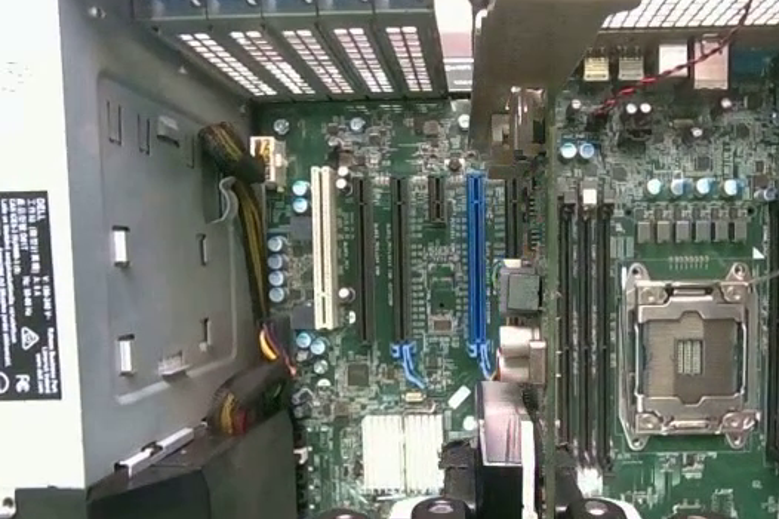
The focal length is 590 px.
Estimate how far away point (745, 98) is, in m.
0.312
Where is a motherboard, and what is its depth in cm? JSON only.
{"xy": [702, 217], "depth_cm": 31.5}
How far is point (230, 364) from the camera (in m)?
0.289
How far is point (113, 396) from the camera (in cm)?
19.6
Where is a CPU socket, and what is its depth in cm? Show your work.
Location: (689, 331)
Opposite edges: (687, 281), (689, 435)
Apparent span = √((689 - 687)² + (435 - 281)²) = 154 px
Physical span ≈ 8.4 cm
Distance = focal length × physical span / apparent span = 590 × 8.4 / 154 = 32.2 cm
